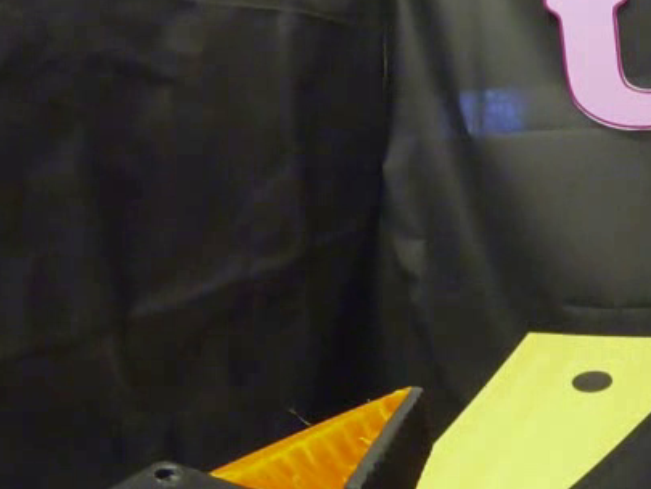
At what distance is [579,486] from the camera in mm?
385

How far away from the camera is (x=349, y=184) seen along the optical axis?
84.9 cm

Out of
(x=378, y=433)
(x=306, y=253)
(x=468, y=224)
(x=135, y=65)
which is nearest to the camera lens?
(x=378, y=433)

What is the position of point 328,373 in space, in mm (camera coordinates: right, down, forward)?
(-10, 217, 756)

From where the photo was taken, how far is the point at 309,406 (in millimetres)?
702

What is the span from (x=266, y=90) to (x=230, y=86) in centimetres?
6.7

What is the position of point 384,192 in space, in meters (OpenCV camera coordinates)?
(0.109, -0.108, 0.926)

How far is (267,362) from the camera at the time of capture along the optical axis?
0.647m

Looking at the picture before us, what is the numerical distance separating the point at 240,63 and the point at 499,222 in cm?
53.1

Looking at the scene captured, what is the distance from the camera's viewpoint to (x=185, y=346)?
553 millimetres

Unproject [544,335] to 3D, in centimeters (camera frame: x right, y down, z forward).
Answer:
(30.3, 15.9, 68.6)

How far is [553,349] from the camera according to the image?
2.104 feet

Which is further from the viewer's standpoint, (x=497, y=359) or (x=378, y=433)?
(x=497, y=359)

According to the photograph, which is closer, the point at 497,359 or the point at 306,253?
the point at 306,253

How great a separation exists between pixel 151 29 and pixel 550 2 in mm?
634

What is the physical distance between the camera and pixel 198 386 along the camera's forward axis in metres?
0.558

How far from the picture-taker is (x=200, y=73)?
58.2 centimetres

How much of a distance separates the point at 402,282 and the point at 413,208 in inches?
6.22

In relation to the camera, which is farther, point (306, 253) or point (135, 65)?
point (306, 253)

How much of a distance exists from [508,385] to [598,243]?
0.331 metres

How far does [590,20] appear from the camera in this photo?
65.4 centimetres

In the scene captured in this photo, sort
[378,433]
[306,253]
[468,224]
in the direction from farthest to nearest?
[468,224] > [306,253] > [378,433]

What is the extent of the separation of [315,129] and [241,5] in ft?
0.797
